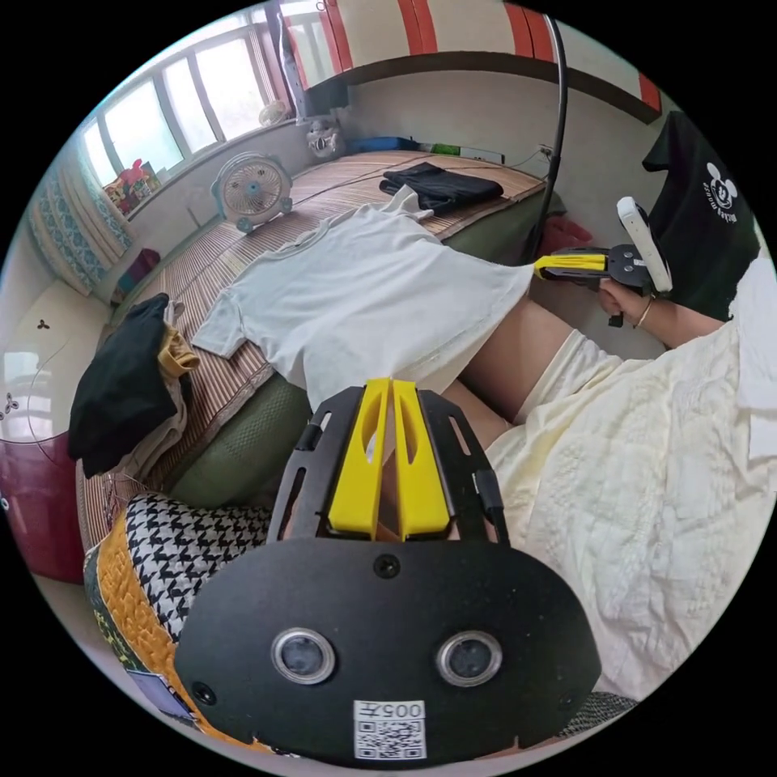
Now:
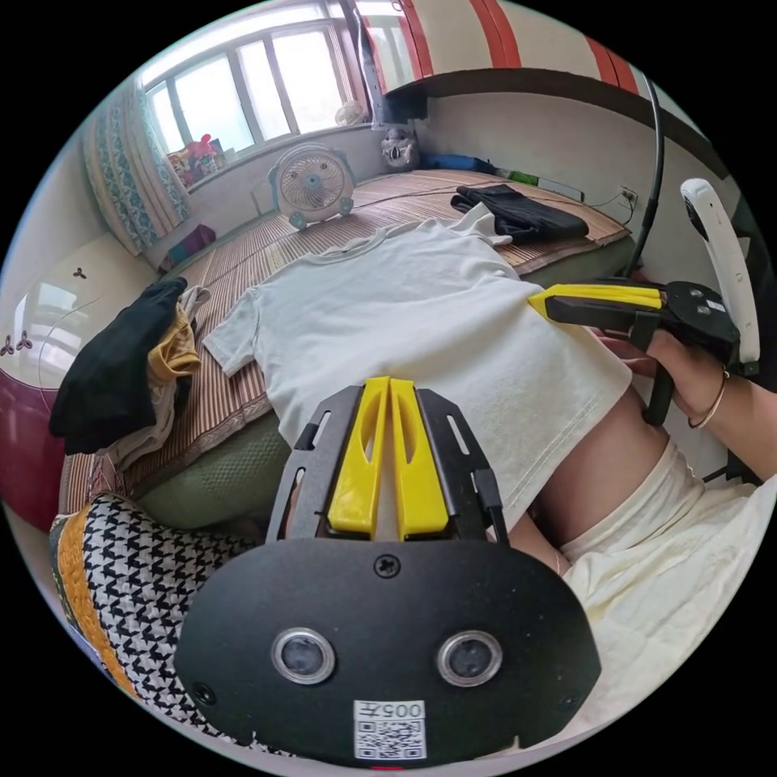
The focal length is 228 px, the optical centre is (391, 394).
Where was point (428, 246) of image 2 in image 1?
[366, 229]
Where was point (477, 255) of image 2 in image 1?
[406, 230]
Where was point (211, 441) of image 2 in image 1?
[227, 414]
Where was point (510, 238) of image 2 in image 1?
[432, 211]
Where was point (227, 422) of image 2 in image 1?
[238, 395]
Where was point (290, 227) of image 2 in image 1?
[237, 233]
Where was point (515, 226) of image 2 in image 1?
[436, 200]
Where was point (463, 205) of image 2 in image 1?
[390, 189]
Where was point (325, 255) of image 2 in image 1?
[281, 251]
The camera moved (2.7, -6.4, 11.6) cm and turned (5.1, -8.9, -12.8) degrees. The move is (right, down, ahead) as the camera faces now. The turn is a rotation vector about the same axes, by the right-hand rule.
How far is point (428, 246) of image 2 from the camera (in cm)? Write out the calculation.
Same point in image 1: (366, 229)
Lens distortion: too large to triangulate
Depth by eye ≈ 45.2 cm
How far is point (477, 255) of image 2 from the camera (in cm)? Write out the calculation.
Same point in image 1: (406, 230)
Lens distortion: too large to triangulate
Depth by eye ≈ 39.6 cm
